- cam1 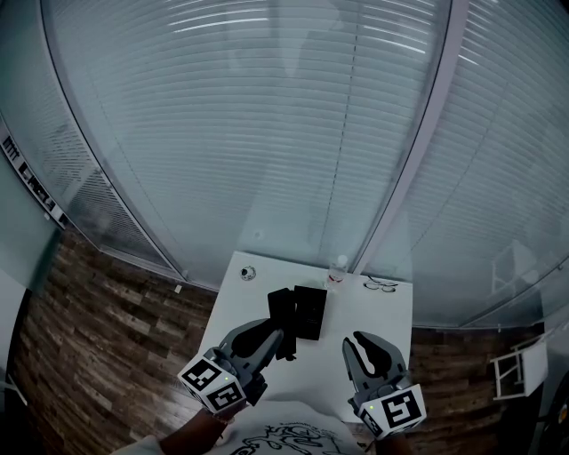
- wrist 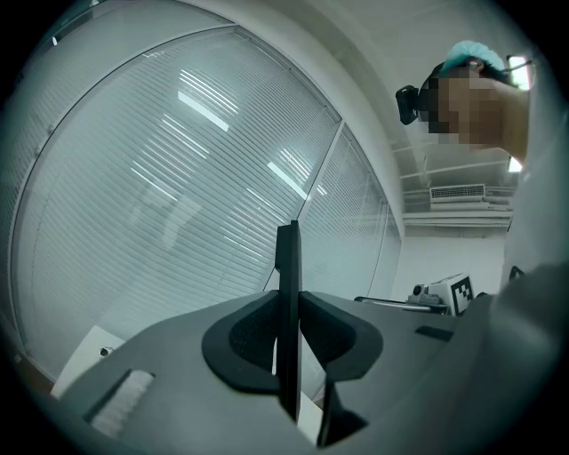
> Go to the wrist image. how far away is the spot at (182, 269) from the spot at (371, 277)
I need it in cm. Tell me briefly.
Roughly 138.0 cm in a straight line.
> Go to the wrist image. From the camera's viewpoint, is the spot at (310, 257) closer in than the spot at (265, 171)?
No
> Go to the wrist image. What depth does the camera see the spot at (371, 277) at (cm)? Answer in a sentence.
I'd estimate 108.5 cm.
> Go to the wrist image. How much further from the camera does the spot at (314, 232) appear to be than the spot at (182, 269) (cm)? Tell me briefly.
Approximately 31.6 cm.
